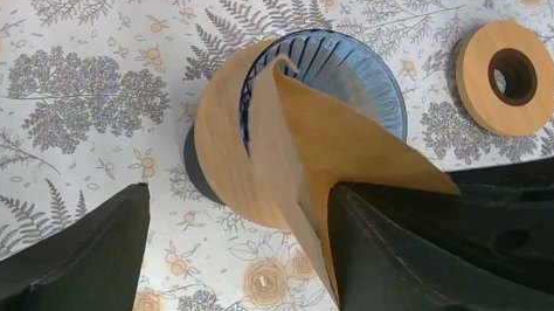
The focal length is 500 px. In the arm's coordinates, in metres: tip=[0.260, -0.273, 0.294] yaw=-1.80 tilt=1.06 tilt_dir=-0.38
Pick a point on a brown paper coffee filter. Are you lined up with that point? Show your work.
Brown paper coffee filter: pixel (321, 146)
Spot straight below the gripper: (151, 207)
Gap right in the picture ≈ 0.019 m
Gap up in the picture ≈ 0.013 m
Picture right, in the arm's axes = (cos(yaw), sin(yaw)) = (cos(-1.80), sin(-1.80)) = (-0.227, -0.974)
Picture up, in the arm's axes = (-sin(yaw), cos(yaw)) = (0.974, -0.227)
Move = gap right × picture right + gap up × picture up = 0.019 × (-0.227, -0.974) + 0.013 × (0.974, -0.227) = (0.008, -0.021) m
Goal = tip + move = (0.260, -0.273) + (0.008, -0.021) = (0.268, -0.294) m
Distance to move = √(0.008² + (-0.021)²) = 0.022 m
Lined up (within 0.02 m)? 0.022 ≥ 0.02, so no
